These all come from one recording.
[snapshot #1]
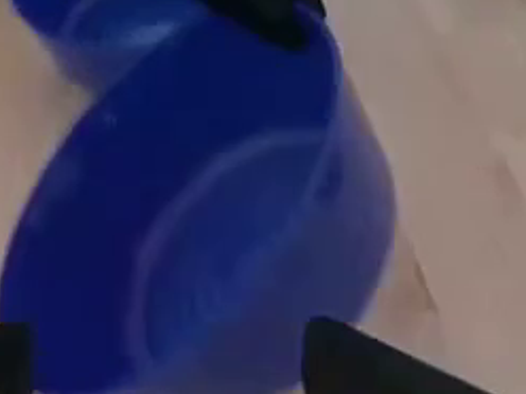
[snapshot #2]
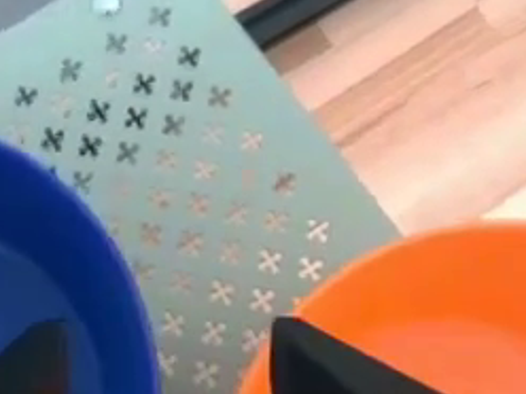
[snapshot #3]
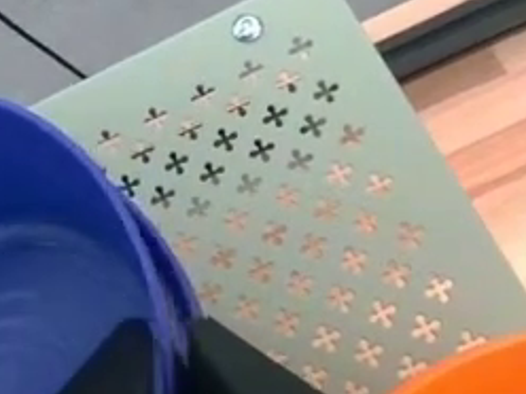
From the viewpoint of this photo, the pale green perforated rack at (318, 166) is 209 millimetres away.
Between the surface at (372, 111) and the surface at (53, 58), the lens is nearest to the surface at (372, 111).
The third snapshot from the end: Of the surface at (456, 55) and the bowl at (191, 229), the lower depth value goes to the bowl at (191, 229).
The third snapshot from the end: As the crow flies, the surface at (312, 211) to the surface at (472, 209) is 161 millimetres.
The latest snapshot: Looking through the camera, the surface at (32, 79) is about 1403 millimetres away.
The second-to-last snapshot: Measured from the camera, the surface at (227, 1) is 388 millimetres away.
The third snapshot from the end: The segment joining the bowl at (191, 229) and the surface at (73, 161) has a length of 42 millimetres.
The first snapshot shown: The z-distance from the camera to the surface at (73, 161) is 202 millimetres.
